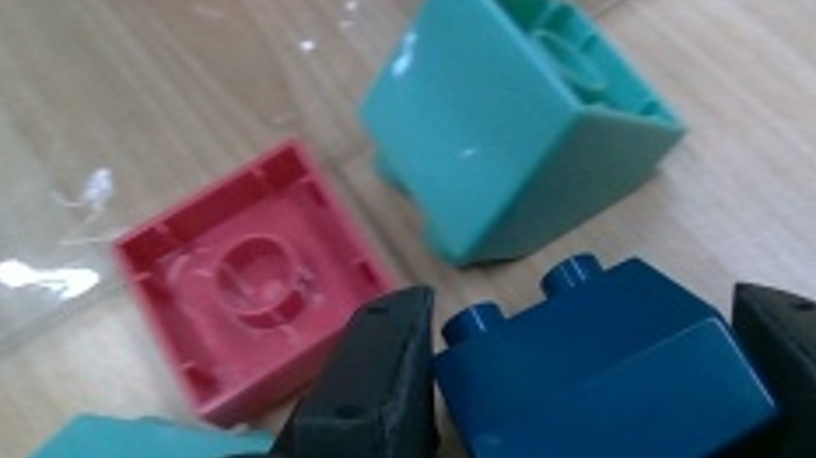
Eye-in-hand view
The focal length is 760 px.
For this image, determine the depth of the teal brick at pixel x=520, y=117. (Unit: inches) 3.9 inches.
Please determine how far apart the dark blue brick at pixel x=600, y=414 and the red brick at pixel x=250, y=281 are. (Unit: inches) Close to 2.4 inches.
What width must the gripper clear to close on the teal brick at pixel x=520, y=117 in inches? Approximately 1.5 inches.
